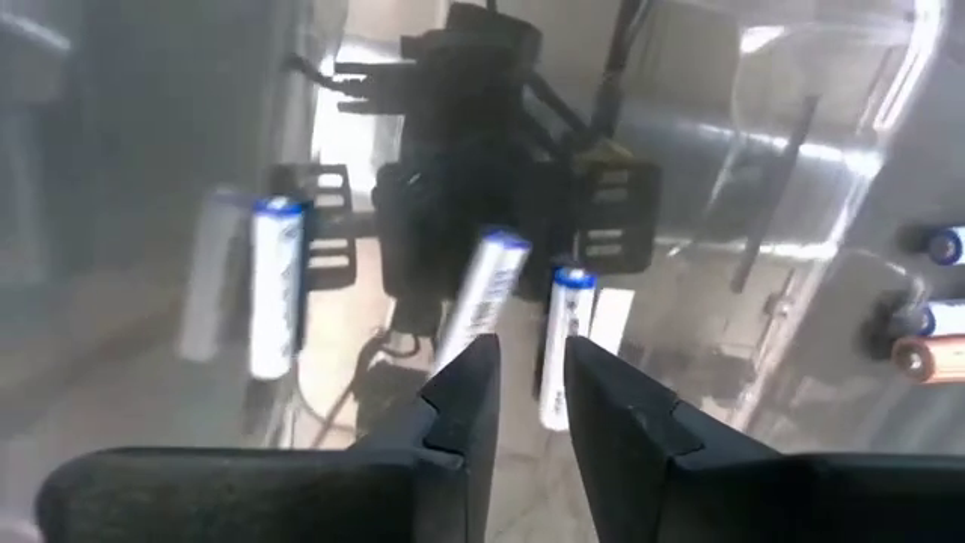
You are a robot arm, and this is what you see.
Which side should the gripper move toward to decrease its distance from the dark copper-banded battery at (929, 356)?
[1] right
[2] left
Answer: [1]
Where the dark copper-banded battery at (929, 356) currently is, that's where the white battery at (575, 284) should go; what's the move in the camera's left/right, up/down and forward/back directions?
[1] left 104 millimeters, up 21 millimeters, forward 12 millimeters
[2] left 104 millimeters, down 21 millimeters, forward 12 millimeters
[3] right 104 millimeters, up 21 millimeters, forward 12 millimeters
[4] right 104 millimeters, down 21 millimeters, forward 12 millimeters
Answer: [4]
